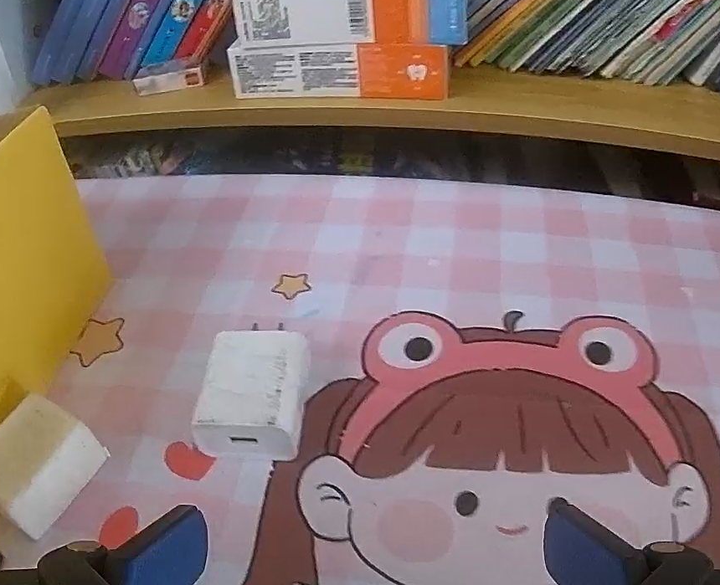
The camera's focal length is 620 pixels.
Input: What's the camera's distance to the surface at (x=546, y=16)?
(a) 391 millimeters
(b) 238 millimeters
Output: (a)
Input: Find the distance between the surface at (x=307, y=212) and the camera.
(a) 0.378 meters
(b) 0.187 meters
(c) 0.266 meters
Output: (a)
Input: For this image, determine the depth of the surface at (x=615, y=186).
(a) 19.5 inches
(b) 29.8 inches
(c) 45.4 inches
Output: (a)
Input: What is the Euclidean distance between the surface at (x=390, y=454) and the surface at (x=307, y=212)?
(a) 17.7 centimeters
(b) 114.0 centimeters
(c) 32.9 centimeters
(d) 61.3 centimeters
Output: (a)
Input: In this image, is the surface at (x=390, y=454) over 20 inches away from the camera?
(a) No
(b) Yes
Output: (a)
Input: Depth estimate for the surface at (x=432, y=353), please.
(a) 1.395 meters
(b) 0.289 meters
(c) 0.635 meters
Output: (b)
